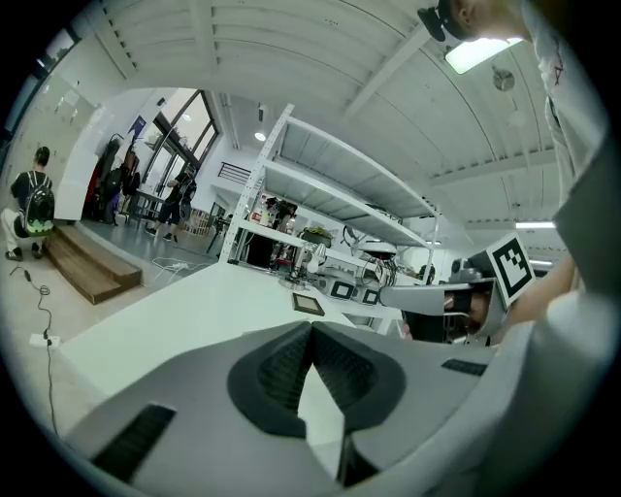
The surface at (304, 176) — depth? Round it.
roughly 3 ft
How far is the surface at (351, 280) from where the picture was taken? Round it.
roughly 4 ft
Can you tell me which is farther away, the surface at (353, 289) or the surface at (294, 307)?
the surface at (353, 289)
